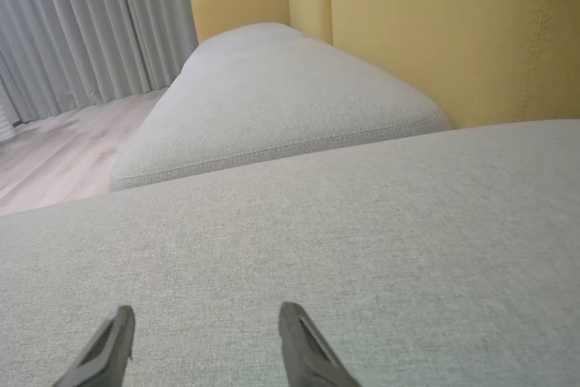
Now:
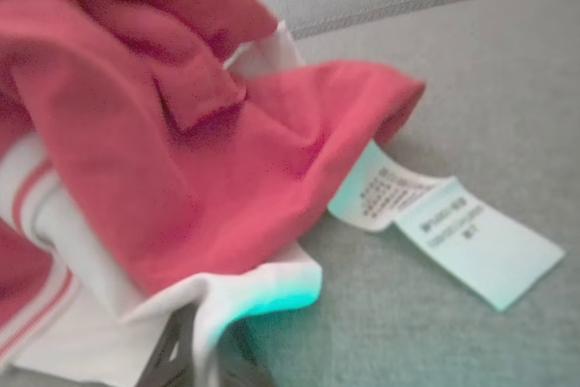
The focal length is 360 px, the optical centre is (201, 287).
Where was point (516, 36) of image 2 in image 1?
[274, 188]
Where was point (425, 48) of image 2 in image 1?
[230, 193]
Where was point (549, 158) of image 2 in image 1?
[259, 254]
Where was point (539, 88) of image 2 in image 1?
[269, 219]
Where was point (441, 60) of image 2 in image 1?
[235, 201]
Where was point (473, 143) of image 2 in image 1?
[231, 247]
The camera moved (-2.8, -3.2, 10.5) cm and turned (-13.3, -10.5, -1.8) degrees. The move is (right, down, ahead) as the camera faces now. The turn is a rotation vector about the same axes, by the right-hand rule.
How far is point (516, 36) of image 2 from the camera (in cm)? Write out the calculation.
Match in image 1: (274, 188)
Lens distortion: too large to triangulate
Depth ≈ 15.7 cm
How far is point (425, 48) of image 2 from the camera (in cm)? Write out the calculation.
Match in image 1: (230, 193)
Lens distortion: too large to triangulate
Depth ≈ 17.4 cm
